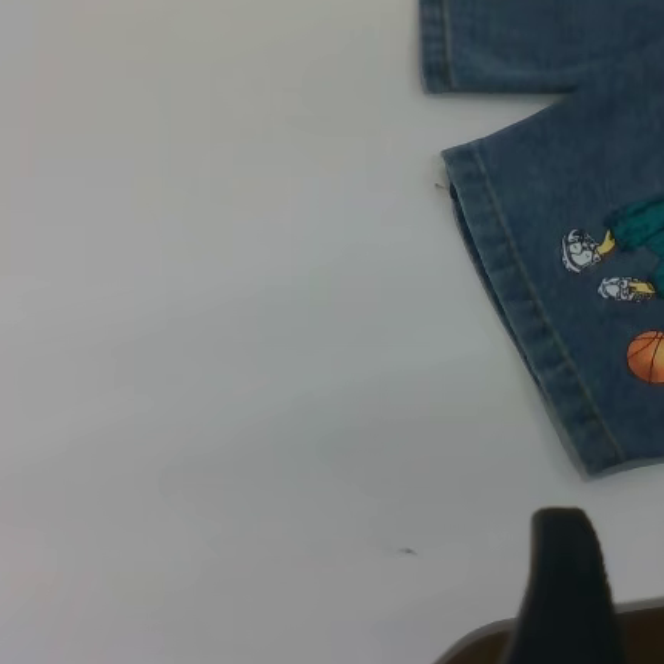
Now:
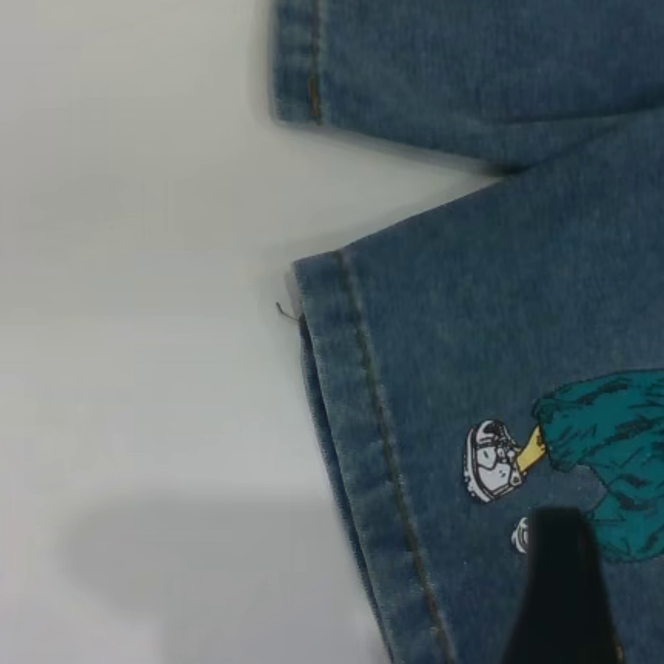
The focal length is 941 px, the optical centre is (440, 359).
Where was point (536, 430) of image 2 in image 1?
[608, 232]
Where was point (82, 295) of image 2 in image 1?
[316, 192]
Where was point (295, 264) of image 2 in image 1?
[441, 152]
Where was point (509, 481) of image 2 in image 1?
[592, 259]
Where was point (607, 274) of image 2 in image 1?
[646, 141]
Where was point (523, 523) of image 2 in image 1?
[604, 281]
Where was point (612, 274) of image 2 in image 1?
[649, 141]
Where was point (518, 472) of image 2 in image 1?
[598, 254]
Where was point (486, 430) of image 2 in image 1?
[573, 234]
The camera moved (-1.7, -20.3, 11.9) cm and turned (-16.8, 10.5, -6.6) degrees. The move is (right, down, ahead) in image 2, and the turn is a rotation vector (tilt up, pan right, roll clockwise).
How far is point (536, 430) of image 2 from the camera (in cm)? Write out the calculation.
In image 1: (608, 232)
Lens distortion: small
Without the rotation = (608, 232) rotated by (16.8, -10.5, 6.6) degrees = (471, -52)
Shift in y = -52 - 430 = -482 px
Pixels from centre = -52 - 359 = -411 px
Depth = (focal length * move down - pixels from centre * move ahead) / shift = (941 * (-20.3) - (-411) * 11.9) / (-482) = (-19102.3 - (-4890.9)) / (-482) = -14211.4 / (-482) = 29.5 cm
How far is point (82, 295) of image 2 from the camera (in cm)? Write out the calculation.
In image 1: (316, 192)
Lens distortion: small
Without the rotation = (316, 192) rotated by (16.8, -10.5, 6.6) degrees = (150, -160)
Shift in y = -160 - 295 = -455 px
Pixels from centre = -160 - 359 = -519 px
Depth = (focal length * move down - pixels from centre * move ahead) / shift = (941 * (-20.3) - (-519) * 11.9) / (-455) = (-19102.3 - (-6176.1)) / (-455) = -12926.2 / (-455) = 28.4 cm
